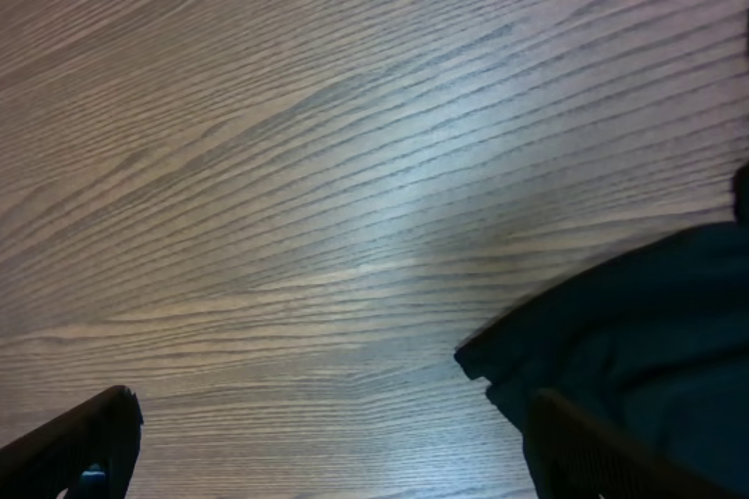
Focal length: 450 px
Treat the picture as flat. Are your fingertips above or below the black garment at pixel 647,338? Below
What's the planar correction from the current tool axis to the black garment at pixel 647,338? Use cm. Right: 17.3 centimeters and down: 7.6 centimeters
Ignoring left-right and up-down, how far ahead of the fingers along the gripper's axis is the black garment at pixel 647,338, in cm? 13.2 centimeters
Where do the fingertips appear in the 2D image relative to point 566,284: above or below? Below
